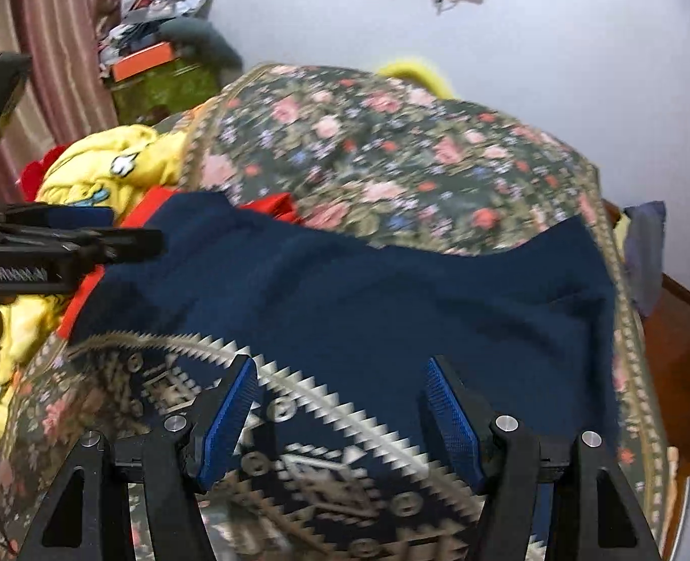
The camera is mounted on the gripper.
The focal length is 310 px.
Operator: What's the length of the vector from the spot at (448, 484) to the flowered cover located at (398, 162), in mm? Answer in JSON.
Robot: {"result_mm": 403}
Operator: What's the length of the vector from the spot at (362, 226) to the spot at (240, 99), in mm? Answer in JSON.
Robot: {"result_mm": 303}
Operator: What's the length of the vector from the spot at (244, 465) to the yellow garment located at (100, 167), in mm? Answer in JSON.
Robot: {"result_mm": 464}
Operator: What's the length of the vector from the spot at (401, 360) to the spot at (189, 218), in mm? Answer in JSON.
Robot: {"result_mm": 212}
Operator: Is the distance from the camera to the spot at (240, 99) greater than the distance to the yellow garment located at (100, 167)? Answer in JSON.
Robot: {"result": true}
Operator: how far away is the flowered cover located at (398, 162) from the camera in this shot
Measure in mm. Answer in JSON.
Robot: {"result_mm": 420}
